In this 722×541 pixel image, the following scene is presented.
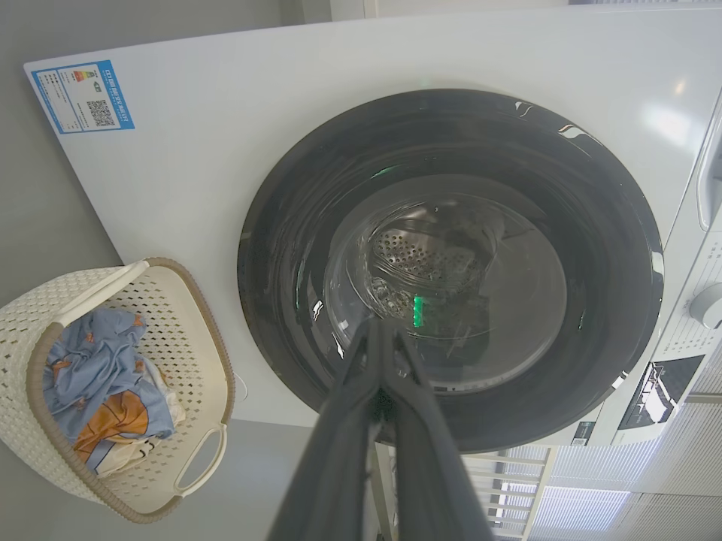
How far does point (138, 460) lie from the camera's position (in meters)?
0.497

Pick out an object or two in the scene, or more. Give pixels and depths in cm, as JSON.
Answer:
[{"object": "knob", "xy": [717, 304], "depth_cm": 36.6}]

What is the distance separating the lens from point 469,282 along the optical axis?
48.2 centimetres

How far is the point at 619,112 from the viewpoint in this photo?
0.302 m

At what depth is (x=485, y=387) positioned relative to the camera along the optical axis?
49.1cm

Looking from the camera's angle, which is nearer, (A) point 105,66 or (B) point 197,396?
(A) point 105,66

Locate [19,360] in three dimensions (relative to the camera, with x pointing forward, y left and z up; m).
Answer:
(0.328, 0.293, -0.077)

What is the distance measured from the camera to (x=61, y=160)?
0.457 meters

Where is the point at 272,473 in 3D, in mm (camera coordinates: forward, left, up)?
(1033, 241, -557)

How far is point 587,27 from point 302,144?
0.264 metres

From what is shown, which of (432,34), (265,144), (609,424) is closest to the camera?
(432,34)

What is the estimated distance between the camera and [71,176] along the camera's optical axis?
1.542 feet

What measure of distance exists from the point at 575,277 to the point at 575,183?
11.5 cm

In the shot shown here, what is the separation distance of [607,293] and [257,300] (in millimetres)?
390

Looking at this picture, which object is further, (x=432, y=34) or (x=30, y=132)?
(x=30, y=132)

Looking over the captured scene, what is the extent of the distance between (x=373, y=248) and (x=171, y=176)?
25.0cm

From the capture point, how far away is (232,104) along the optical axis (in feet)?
1.213

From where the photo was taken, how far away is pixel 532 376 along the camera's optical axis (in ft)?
1.506
